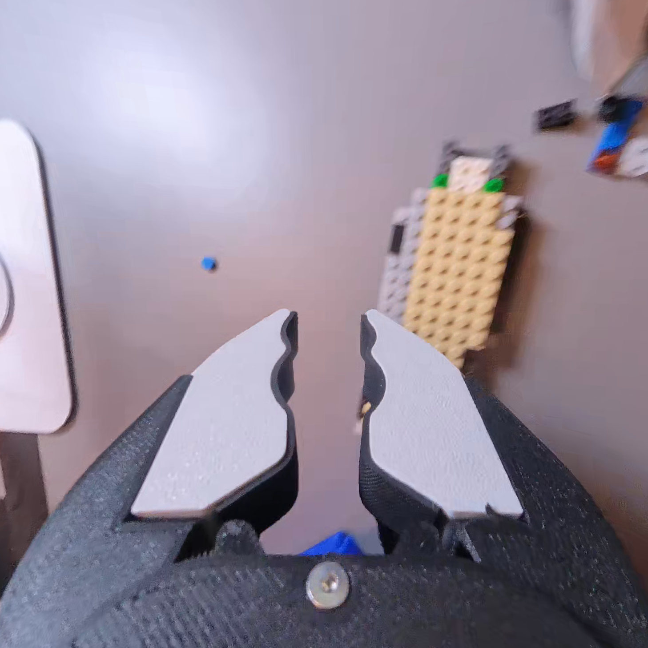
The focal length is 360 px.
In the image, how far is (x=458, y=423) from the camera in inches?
3.12

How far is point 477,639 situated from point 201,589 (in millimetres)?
37

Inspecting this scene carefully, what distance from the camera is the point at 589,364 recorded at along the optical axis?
17.9 cm

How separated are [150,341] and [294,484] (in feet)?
0.70

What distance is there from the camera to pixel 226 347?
0.11 meters

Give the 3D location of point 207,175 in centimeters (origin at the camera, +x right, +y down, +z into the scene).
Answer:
(-7.2, -9.2, 23.0)

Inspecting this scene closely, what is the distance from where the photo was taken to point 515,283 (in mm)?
186

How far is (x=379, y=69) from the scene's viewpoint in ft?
0.64

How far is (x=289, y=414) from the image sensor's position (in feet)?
0.27

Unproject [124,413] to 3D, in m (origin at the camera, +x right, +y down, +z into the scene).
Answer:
(-0.147, 0.068, 0.265)

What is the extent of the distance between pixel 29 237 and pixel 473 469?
1.078 ft

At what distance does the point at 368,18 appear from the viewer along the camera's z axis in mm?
195

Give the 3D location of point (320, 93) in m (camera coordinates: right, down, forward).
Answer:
(-0.002, -0.127, 0.206)

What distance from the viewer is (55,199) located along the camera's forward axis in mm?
264

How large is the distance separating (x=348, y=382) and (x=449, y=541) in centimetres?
15.5

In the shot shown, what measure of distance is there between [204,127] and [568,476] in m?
0.25

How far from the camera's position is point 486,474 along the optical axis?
0.223ft

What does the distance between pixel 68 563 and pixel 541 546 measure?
0.246 ft
